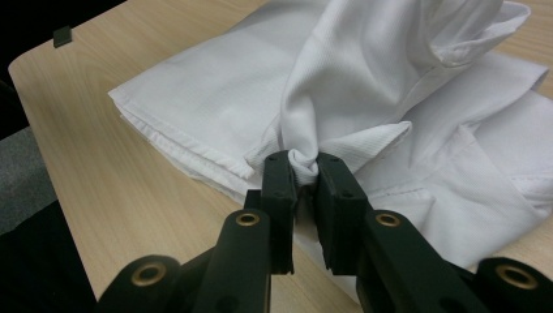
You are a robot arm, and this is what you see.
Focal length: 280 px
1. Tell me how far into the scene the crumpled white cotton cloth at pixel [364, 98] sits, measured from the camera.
Somewhere near 12.5 centimetres.
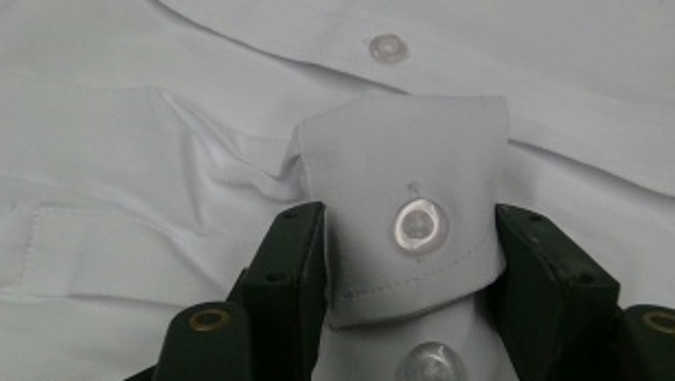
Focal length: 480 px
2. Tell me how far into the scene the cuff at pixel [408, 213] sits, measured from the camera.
Somewhere near 9.7 centimetres.
